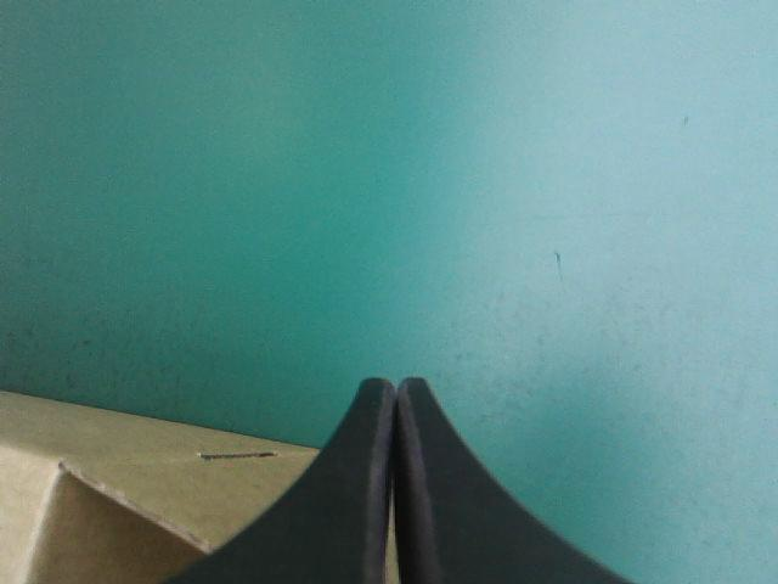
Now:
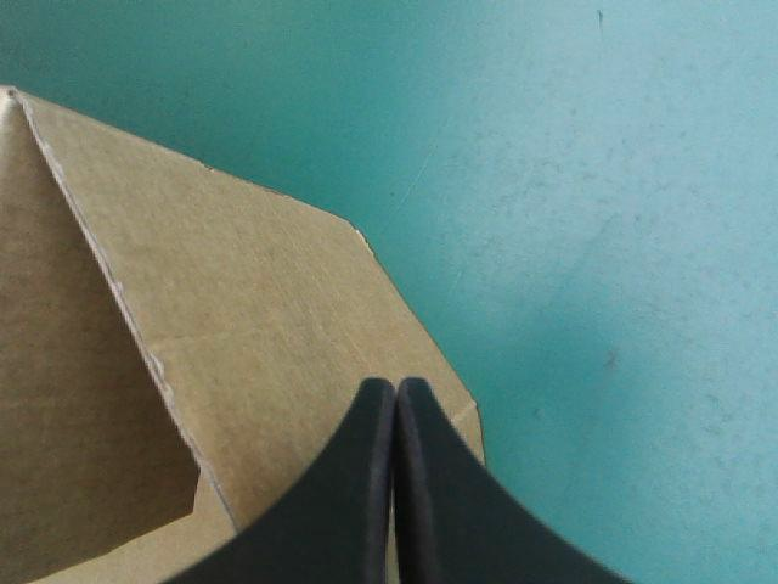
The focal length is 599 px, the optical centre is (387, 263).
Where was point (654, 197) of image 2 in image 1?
[612, 420]
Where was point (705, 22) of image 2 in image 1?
[644, 267]
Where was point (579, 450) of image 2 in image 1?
out of view
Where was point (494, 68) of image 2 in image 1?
[467, 297]
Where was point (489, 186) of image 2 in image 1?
[467, 402]
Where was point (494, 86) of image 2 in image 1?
[467, 313]
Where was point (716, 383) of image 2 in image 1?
out of view
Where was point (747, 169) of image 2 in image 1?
[691, 399]
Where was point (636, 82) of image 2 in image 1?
[589, 315]
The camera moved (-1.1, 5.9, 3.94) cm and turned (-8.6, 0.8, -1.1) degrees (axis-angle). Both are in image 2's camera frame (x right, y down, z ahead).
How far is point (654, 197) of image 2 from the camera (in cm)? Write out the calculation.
Match in image 1: (612, 420)
Lens distortion: small
Corrected for the turn = (612, 420) rotated by (8.6, -0.8, 1.1) degrees = (594, 330)
Parallax in y = 330 − 197 = 133 px
Pixels from centre = 330 − 263 = 67 px
Depth = (focal length × move down − pixels from centre × move ahead) ÷ parallax = (599 × 5.9 − 67 × 3.94) ÷ 133 = (3534.1 − 263.98) ÷ 133 = 3270.12 ÷ 133 = 24.6 cm
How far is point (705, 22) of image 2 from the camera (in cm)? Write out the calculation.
Match in image 1: (644, 267)
Lens distortion: small
Corrected for the turn = (644, 267) rotated by (8.6, -0.8, 1.1) degrees = (637, 182)
Parallax in y = 182 − 22 = 160 px
Pixels from centre = 182 − 263 = -81 px
Depth = (focal length × move down − pixels from centre × move ahead) ÷ parallax = (599 × 5.9 − (-81) × 3.94) ÷ 160 = (3534.1 − (-319.14)) ÷ 160 = 3853.24 ÷ 160 = 24.1 cm
